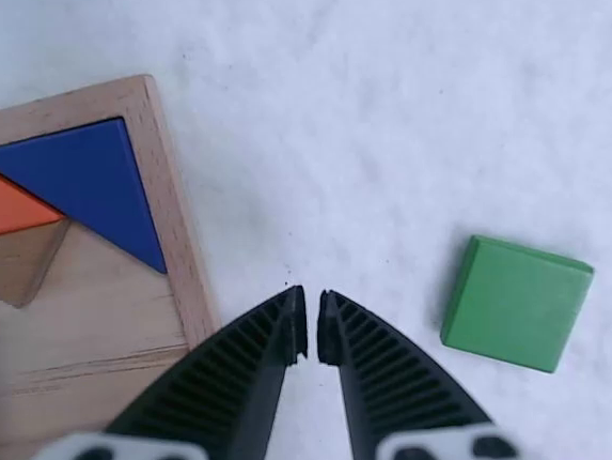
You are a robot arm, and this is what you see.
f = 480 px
Q1. Not the length, the width: how wide is the green square at 518,304?
A1. Best guess: 37 millimeters.

